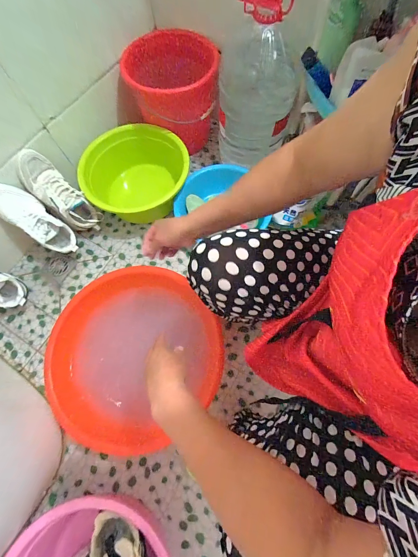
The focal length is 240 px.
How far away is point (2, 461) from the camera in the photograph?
503 mm

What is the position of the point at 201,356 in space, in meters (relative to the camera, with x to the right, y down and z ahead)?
(-0.023, 0.248, 0.774)

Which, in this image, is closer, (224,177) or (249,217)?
(249,217)

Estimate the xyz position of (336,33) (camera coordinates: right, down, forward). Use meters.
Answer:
(0.340, -0.652, 0.646)

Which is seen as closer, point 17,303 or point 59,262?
point 17,303

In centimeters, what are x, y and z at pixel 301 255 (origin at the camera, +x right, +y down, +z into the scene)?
(14.2, -3.5, 37.4)

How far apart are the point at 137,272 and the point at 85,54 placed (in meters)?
0.746

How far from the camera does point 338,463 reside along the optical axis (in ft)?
1.021

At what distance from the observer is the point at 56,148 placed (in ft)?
2.756

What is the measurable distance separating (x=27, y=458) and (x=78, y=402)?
0.143m

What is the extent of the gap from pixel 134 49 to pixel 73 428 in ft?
3.776

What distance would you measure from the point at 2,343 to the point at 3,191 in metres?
0.500

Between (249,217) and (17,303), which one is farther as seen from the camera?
(17,303)

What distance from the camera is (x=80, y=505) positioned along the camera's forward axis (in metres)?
0.548

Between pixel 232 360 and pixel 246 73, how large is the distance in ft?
2.896

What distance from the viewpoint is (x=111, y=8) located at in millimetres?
742

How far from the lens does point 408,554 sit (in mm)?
144

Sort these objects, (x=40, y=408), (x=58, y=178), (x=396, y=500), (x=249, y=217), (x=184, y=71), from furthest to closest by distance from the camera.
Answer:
(x=184, y=71) > (x=58, y=178) > (x=40, y=408) > (x=249, y=217) > (x=396, y=500)

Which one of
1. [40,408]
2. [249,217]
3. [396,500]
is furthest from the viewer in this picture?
[40,408]

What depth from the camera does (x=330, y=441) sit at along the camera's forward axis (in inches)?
13.20

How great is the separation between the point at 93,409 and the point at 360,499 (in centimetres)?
59.5

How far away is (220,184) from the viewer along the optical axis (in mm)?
960

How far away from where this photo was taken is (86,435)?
589mm
